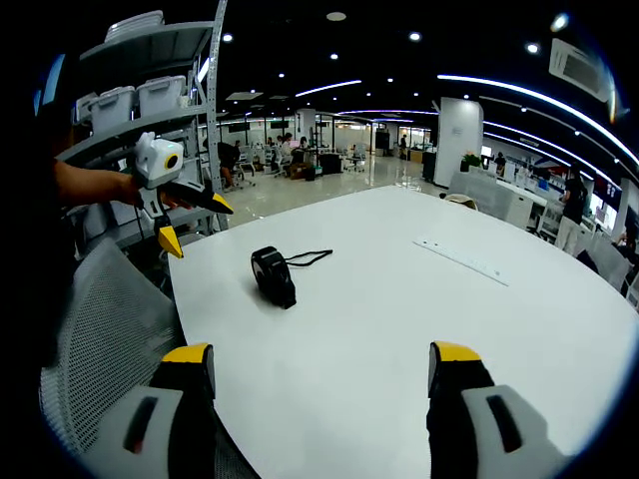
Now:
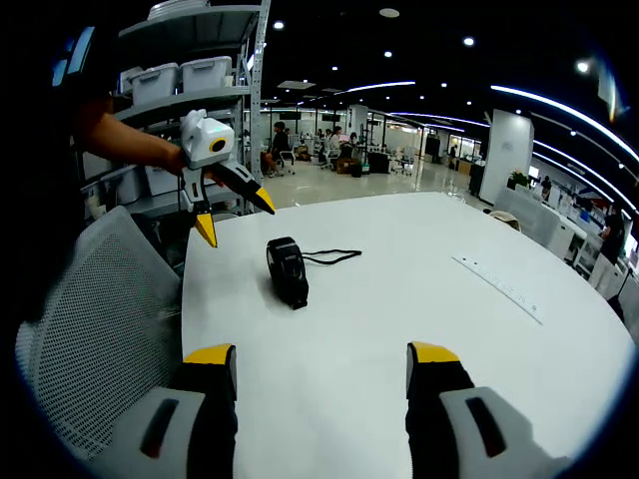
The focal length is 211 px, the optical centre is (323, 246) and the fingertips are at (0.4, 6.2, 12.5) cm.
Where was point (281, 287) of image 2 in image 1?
[269, 292]
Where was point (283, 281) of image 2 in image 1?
[271, 286]
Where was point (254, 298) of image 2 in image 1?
[246, 305]
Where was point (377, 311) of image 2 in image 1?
[358, 299]
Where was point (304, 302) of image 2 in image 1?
[294, 302]
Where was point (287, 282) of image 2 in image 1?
[275, 286]
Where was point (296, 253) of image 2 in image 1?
[280, 259]
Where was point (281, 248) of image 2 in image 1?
[266, 257]
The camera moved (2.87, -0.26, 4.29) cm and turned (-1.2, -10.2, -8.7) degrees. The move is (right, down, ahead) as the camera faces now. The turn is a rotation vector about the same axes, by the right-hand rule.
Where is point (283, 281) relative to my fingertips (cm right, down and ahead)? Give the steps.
In image 1: (271, 286)
Lens distortion: small
Corrected for the turn = (271, 286) rotated by (1.2, 10.2, 8.7) degrees = (305, 275)
Shift in x = 305 - 283 = 22 px
Pixels from centre = 305 - 323 = -18 px
Depth = (focal length · move right - pixels from centre · move ahead) / shift = (211 · 2.87 - (-18) · 4.29) / 22 = (605.57 - (-77.22)) / 22 = 682.79 / 22 = 31.0 cm
Right of the camera ≈ -6.0 cm
Down from the camera ≈ 5.3 cm
Offset = (right, down, depth) - fingertips = (-6.0, 5.3, 31.0) - (0.4, 6.2, 12.5) = (-6.4, -0.9, 18.5) cm
Between the fingers? no
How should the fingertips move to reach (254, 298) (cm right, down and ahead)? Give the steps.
In image 1: (246, 305)
Lens distortion: small
Corrected for the turn = (246, 305) rotated by (1.2, 10.2, 8.7) degrees = (279, 289)
Shift in x = 279 - 254 = 25 px
Pixels from centre = 279 - 323 = -44 px
Depth = (focal length · move right - pixels from centre · move ahead) / shift = (211 · 2.87 - (-44) · 4.29) / 25 = (605.57 - (-188.76)) / 25 = 794.33 / 25 = 31.8 cm
Right of the camera ≈ -11.0 cm
Down from the camera ≈ 8.4 cm
Offset = (right, down, depth) - fingertips = (-11.0, 8.4, 31.8) - (0.4, 6.2, 12.5) = (-11.4, 2.2, 19.3) cm
Between the fingers? no
